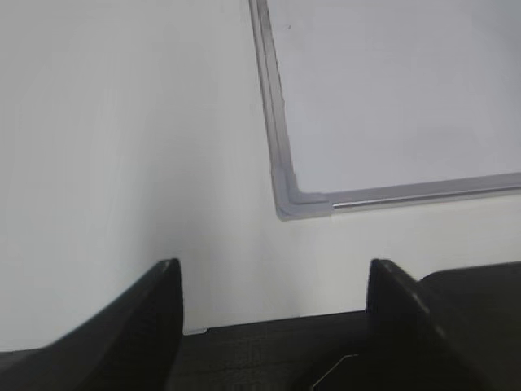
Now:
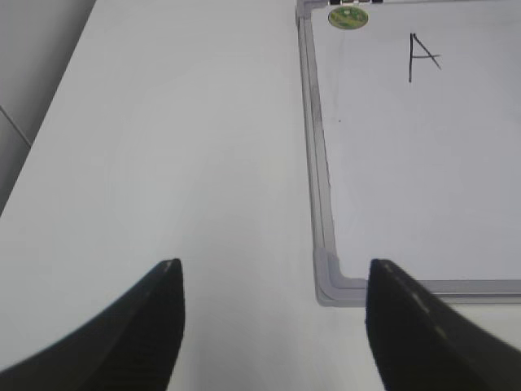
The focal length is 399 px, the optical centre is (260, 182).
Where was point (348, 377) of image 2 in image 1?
[308, 280]
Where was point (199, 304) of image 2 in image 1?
[166, 232]
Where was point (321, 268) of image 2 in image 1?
[279, 186]
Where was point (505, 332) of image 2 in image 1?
[446, 226]
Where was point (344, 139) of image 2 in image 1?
[295, 48]
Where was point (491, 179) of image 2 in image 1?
[439, 80]
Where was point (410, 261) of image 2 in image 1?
[362, 170]
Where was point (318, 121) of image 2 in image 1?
[267, 29]
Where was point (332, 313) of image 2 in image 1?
[292, 226]
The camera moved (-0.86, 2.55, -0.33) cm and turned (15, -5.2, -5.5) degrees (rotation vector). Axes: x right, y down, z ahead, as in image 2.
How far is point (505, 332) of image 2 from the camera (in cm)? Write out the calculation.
Same point in image 1: (446, 226)
Lens distortion: small
Without the rotation = (446, 226) rotated by (-15, 5.2, 5.5) degrees = (497, 365)
Parallax in y = 365 − 332 = 33 px
Pixels from centre = 365 − 182 = 183 px
Depth = (focal length × move down − pixels from centre × move ahead) / parallax = (399 × 2.55 − 183 × (-0.33)) / 33 = (1017.45 − (-60.39)) / 33 = 1077.84 / 33 = 32.7 cm
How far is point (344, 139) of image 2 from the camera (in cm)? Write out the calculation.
Same point in image 1: (295, 48)
Lens distortion: small
Without the rotation = (295, 48) rotated by (-15, 5.2, 5.5) degrees = (337, 162)
Parallax in y = 162 − 139 = 23 px
Pixels from centre = 162 − 182 = -20 px
Depth = (focal length × move down − pixels from centre × move ahead) / parallax = (399 × 2.55 − (-20) × (-0.33)) / 23 = (1017.45 − 6.6) / 23 = 1010.85 / 23 = 44.0 cm
